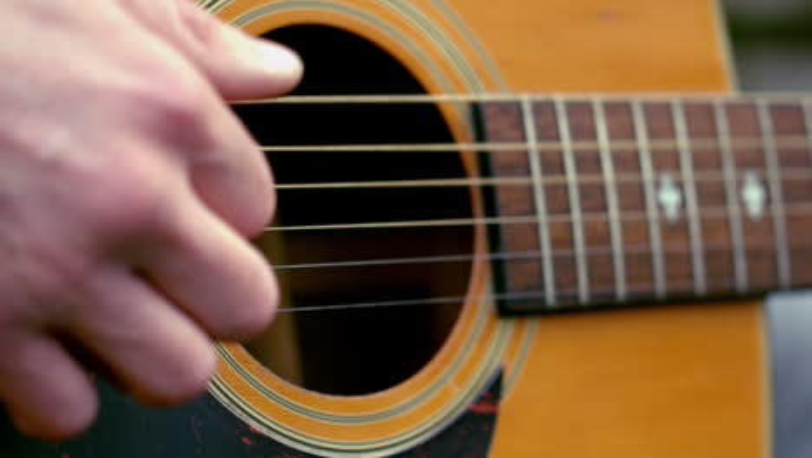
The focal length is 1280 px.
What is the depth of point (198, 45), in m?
0.227
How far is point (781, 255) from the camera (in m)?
0.373
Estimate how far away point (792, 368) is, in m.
0.431
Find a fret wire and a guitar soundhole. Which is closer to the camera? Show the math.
Fret wire: pixel (540, 200), depth ≈ 33.6 cm
Guitar soundhole: pixel (370, 280), depth ≈ 38.1 cm
Comparison: 33.6 < 38.1
Closer: fret wire
